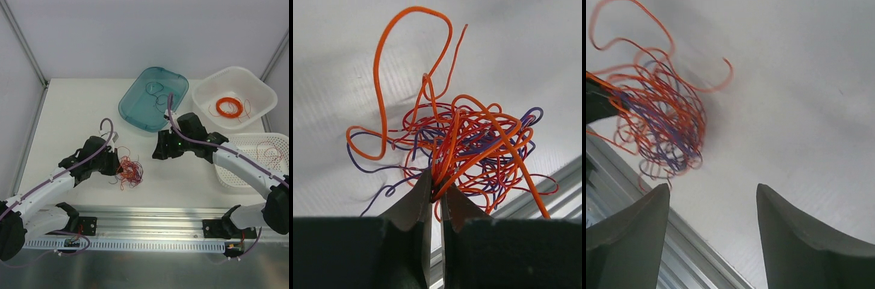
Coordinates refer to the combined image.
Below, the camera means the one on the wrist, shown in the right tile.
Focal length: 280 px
Is the wad at pixel [659, 120] to the gripper's left or to its right?
Left, that's it.
How far must the jaws travel forward to reach the level of the wad at pixel [659, 120]?
Close to 3.7 inches.
